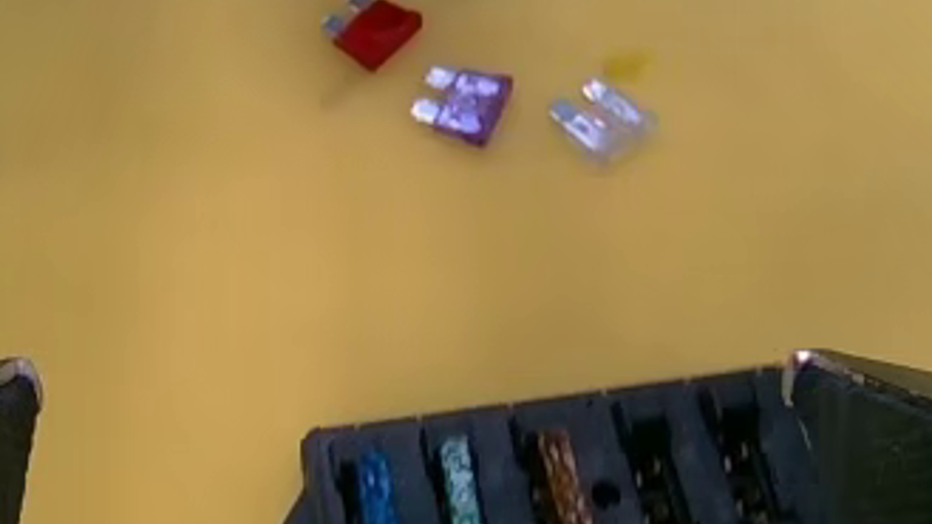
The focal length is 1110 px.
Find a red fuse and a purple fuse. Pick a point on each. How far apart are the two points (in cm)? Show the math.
Red fuse: pixel (372, 26), depth ≈ 25.5 cm
Purple fuse: pixel (468, 103), depth ≈ 24.4 cm
Offset in the image plane ≈ 2.8 cm
Depth offset = 25.5 − 24.4 = 1.1 cm
Distance = √(offset in the image plane² + depth offset²) = √(2.8² + 1.1²) = 3.0 cm
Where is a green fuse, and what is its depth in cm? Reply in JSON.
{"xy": [454, 451], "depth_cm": 17.5}
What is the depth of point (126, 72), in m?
0.252
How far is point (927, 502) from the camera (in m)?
0.082
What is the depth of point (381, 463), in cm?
17.7
